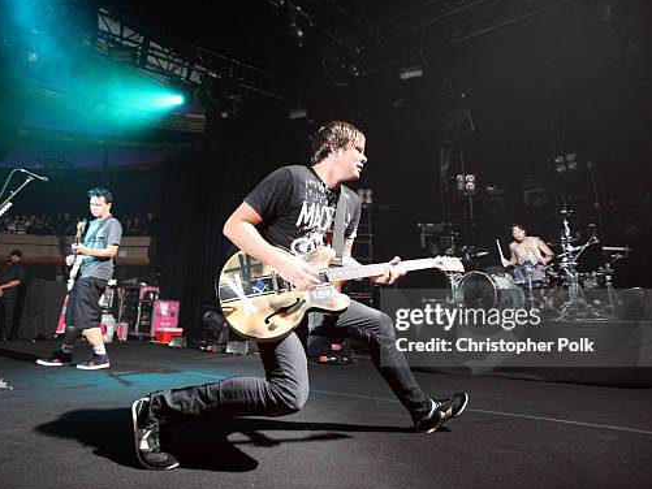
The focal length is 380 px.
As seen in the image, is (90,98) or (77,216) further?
(77,216)

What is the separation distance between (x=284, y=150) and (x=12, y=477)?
9.70 m

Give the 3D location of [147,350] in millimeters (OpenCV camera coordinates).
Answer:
(-3492, 2070, 7258)

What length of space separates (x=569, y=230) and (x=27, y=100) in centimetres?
1403

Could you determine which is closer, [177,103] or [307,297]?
[307,297]

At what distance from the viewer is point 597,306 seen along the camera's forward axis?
6966mm

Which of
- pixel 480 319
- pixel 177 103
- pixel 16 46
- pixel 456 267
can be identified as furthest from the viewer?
pixel 177 103

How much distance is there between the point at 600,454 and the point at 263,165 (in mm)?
9628

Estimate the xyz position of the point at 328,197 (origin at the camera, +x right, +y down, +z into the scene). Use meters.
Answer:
(0.01, -0.29, 2.34)

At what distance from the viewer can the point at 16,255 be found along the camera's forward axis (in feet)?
27.8

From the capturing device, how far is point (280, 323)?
1.84 meters

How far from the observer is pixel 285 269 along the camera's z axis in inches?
73.0

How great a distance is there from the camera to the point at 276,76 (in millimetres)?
9229

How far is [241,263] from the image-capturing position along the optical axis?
1942 millimetres

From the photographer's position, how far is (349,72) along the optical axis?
8.50 metres

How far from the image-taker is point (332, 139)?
2.30 metres

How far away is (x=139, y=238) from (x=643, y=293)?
13.9m

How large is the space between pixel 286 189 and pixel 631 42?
8.32 m

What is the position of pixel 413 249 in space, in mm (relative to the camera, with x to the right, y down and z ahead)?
(2297, 116, 10164)

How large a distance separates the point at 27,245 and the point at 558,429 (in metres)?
16.3

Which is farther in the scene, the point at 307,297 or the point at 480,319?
the point at 480,319

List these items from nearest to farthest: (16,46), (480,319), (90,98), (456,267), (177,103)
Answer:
(456,267), (480,319), (16,46), (90,98), (177,103)

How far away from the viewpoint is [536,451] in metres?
2.23
